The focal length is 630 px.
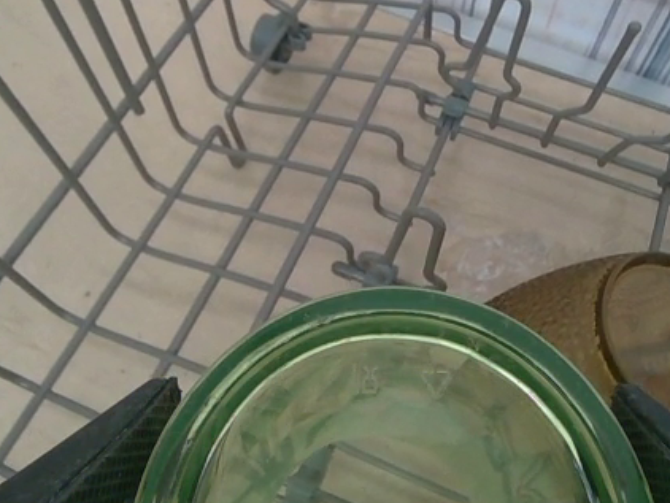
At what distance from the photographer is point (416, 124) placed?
34.7cm

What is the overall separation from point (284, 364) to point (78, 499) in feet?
0.11

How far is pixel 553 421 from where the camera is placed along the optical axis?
0.09m

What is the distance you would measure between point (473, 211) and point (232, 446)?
0.25 metres

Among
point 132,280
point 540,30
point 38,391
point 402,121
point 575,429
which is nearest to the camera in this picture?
point 575,429

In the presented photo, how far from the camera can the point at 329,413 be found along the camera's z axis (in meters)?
0.10

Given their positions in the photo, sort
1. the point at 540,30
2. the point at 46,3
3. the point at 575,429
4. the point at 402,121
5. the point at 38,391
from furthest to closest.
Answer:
the point at 540,30 > the point at 402,121 > the point at 38,391 > the point at 46,3 > the point at 575,429

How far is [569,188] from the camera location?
0.33 meters

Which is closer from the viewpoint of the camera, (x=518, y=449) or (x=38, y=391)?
(x=518, y=449)

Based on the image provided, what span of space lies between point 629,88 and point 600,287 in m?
0.28

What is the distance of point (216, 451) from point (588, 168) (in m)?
0.29

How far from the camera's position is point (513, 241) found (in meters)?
0.32

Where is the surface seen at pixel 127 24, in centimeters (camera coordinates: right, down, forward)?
(-13.0, -14.3, 39.3)

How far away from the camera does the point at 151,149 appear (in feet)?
1.14

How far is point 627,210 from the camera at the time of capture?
32.1cm

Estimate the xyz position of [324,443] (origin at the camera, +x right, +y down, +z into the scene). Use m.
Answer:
(-0.001, 0.030, 0.100)

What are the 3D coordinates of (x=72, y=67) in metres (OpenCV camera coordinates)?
(-0.156, -0.110, 0.377)

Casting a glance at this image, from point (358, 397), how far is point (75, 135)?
306 millimetres

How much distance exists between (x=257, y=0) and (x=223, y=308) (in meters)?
0.21

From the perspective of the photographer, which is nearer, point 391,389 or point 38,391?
point 391,389

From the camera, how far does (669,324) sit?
162mm

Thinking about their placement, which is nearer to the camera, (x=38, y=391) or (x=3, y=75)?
(x=38, y=391)

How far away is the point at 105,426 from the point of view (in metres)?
0.08
